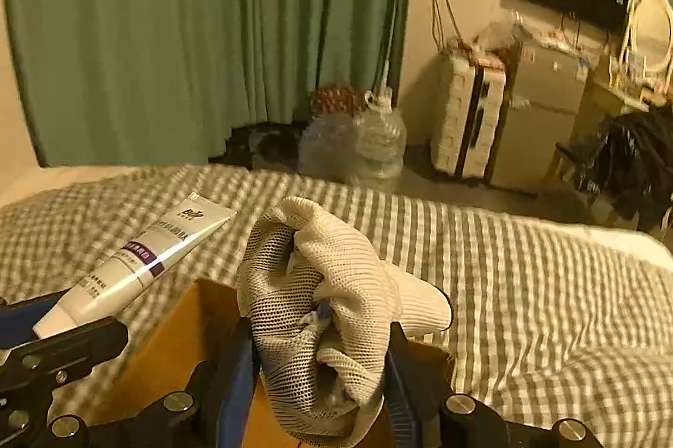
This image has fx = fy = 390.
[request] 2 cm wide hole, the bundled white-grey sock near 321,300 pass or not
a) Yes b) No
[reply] b
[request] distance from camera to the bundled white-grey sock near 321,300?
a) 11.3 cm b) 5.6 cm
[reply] a
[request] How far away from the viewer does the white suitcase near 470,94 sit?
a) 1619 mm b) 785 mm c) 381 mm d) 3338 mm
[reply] a
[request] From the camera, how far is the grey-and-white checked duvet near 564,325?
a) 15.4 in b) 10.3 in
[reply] a
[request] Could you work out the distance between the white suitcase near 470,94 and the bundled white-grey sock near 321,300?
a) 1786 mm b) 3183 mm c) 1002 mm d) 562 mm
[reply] a
